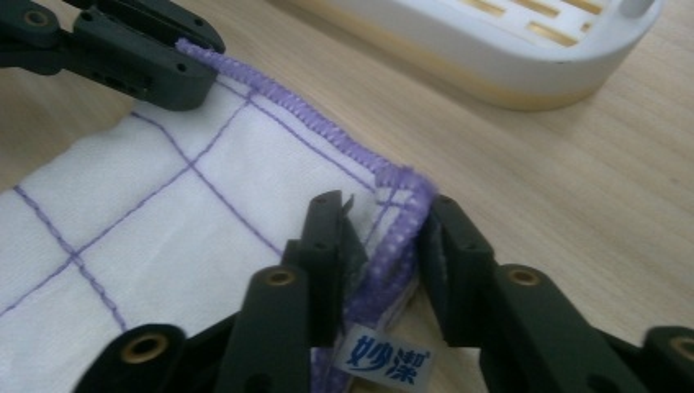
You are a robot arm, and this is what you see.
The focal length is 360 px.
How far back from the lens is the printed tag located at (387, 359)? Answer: That's 7.9 cm.
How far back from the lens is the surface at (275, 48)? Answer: That's 14.8 cm.
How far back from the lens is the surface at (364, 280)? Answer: That's 8.1 cm.
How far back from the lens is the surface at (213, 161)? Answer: That's 13.0 cm.
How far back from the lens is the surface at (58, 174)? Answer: That's 13.4 cm.
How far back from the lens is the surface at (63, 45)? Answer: That's 10.2 cm.
